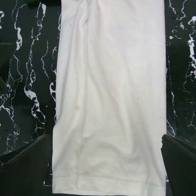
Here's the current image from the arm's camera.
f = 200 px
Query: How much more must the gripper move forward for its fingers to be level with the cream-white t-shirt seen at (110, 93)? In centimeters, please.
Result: That'd be 17.0 cm.
